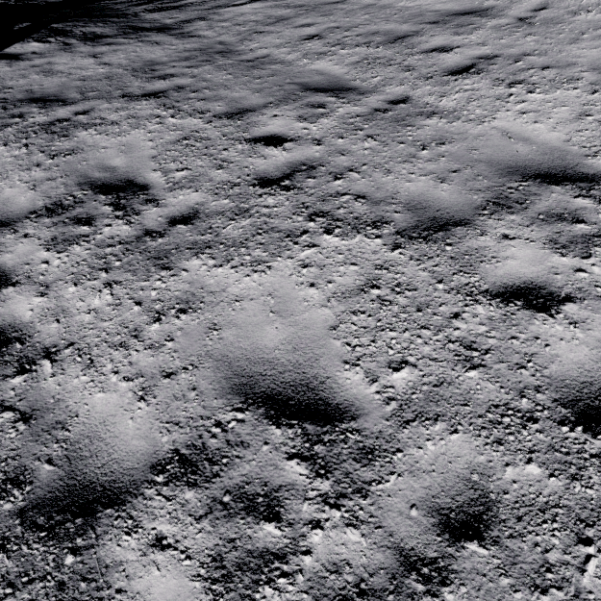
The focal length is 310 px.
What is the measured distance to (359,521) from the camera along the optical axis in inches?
82.6

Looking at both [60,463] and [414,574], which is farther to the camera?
[60,463]

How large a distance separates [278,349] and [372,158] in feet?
10.3

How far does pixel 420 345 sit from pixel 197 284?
2.34 meters

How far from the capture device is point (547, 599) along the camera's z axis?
179cm

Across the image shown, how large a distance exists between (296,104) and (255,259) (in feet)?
11.9

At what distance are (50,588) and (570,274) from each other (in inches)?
193

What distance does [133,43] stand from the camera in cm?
891

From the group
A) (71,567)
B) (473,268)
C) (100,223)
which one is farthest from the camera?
(100,223)

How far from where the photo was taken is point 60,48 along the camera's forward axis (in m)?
8.96

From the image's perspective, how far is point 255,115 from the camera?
5.35m

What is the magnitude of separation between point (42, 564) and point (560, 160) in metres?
6.46

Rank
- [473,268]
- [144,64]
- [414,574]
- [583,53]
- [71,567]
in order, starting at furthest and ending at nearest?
[144,64] > [583,53] > [473,268] > [71,567] > [414,574]

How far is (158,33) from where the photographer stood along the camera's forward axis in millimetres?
9644

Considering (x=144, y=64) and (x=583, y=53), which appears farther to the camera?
(x=144, y=64)

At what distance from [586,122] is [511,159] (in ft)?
4.13

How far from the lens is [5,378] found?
2.91 m

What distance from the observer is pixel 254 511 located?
2.19 m

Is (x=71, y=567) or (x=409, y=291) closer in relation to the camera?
(x=71, y=567)

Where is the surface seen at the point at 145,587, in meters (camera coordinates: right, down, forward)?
(-1.03, 1.90, 2.02)

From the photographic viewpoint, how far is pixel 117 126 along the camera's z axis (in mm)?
5503

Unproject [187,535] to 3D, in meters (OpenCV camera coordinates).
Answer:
(-0.80, 1.66, 2.15)

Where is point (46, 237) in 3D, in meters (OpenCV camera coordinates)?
(-3.32, -0.81, 4.00)
